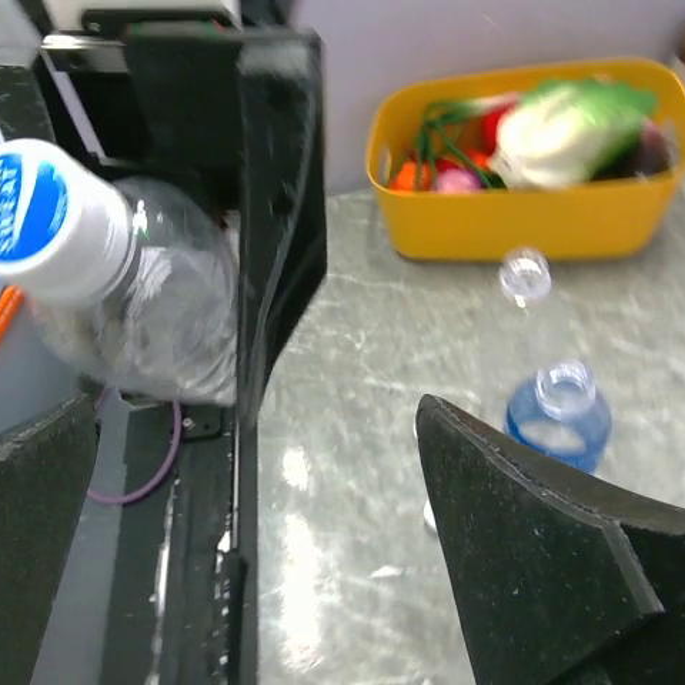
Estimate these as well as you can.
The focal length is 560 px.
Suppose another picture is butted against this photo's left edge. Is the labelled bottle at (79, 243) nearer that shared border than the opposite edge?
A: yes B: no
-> A
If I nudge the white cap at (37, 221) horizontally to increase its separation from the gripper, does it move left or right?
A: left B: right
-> A
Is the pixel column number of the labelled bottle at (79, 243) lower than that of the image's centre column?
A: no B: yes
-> B
